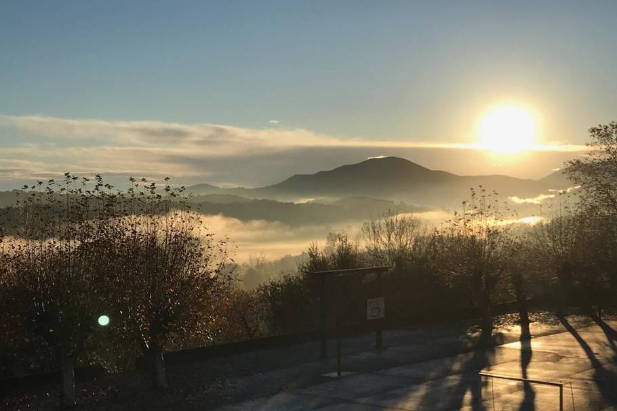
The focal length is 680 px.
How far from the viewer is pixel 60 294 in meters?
19.9

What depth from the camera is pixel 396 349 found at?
2832 centimetres

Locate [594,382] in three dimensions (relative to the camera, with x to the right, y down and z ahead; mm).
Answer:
(9132, 5663, 21844)

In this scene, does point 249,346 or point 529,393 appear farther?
point 249,346

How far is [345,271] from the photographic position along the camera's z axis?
27.3 metres

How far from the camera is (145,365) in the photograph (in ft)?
78.9

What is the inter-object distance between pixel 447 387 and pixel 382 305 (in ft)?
17.0

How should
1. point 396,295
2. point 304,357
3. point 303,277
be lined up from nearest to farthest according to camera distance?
point 304,357 → point 396,295 → point 303,277

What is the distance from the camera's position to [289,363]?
84.4ft

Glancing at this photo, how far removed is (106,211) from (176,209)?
91.2 inches

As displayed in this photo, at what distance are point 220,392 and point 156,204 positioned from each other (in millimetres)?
6430

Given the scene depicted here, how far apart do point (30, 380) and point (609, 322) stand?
1042 inches

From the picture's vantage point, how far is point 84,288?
2035cm

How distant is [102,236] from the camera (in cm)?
2131

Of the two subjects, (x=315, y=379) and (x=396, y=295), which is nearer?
(x=315, y=379)

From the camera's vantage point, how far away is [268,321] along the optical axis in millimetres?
49322

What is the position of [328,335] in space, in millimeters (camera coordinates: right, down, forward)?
(954, 6209, 32683)

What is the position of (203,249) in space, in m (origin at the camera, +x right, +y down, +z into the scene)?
(-3.49, 1.47, 22.81)

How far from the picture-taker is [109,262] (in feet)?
69.9

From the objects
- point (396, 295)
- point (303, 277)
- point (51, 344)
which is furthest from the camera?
point (303, 277)

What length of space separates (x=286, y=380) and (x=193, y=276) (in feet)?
15.4

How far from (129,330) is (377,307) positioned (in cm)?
939

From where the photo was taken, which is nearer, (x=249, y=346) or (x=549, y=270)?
(x=249, y=346)
